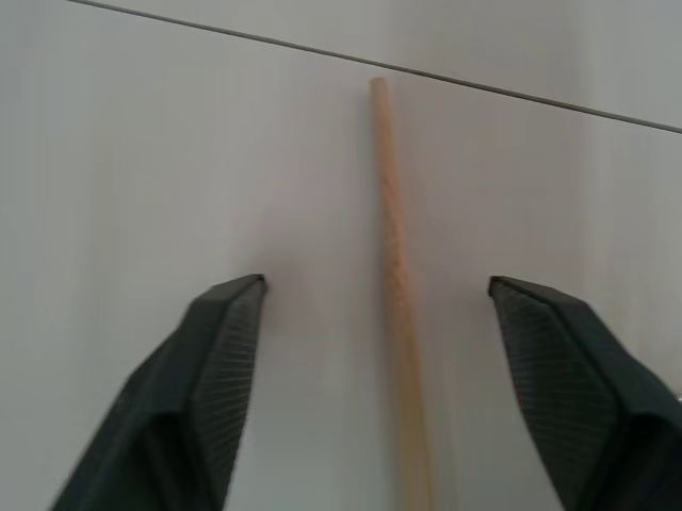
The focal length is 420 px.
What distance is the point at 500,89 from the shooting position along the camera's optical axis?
0.384 feet

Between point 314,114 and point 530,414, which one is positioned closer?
point 530,414

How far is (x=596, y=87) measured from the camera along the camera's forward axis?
0.119m

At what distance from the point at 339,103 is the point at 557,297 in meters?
0.073

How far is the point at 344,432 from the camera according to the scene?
97 millimetres

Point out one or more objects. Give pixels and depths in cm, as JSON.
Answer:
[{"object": "chopstick", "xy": [396, 286], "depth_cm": 10.1}]

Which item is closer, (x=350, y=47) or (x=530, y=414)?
(x=530, y=414)

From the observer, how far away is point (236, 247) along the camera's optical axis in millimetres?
105

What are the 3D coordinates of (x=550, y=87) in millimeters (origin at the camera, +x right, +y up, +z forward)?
(59, 49, 118)

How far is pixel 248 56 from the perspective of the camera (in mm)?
117

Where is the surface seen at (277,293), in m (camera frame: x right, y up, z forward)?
(-0.015, -0.009, 0.103)

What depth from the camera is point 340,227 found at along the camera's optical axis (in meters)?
0.105

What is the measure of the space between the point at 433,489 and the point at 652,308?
0.239 ft

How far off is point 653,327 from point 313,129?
0.334 feet

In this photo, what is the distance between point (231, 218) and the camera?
0.348 feet

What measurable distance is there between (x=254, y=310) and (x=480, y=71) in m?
0.090

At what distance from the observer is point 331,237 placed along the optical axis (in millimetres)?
105

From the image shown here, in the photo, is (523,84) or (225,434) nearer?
(225,434)
